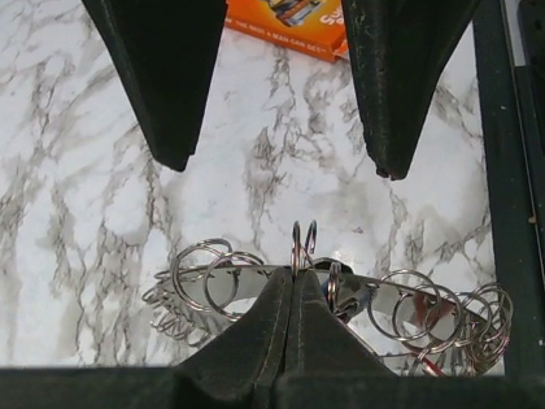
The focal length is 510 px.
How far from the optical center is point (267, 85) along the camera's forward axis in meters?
0.545

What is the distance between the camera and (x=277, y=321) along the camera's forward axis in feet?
0.335

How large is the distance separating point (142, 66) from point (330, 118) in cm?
36.0

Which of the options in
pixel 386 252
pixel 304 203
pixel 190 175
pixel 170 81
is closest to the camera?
pixel 170 81

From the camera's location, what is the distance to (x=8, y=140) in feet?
1.963

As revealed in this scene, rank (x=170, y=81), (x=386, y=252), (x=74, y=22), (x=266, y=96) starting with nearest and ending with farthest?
(x=170, y=81), (x=386, y=252), (x=266, y=96), (x=74, y=22)

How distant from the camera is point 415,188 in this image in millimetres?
435

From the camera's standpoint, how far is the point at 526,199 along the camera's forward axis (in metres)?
0.409

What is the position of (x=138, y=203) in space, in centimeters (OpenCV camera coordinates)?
(-12.8, -0.1, 50.2)

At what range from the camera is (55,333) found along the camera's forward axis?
0.449m

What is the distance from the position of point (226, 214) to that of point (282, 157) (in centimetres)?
7.7

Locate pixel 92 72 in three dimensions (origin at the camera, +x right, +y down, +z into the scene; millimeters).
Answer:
(-213, -158, 629)

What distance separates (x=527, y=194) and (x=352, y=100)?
190mm

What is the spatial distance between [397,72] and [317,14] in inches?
18.83

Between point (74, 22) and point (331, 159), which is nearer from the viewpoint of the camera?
point (331, 159)

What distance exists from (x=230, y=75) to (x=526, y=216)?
1.109 feet

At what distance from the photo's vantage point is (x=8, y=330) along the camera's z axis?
18.18 inches

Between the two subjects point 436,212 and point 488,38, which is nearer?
point 436,212

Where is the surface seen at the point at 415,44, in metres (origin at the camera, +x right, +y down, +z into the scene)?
(0.033, -0.036, 0.114)

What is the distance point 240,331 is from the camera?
97 millimetres

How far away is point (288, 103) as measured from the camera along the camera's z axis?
1.719 ft

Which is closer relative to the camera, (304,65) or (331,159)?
(331,159)

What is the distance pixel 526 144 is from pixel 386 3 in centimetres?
38.8
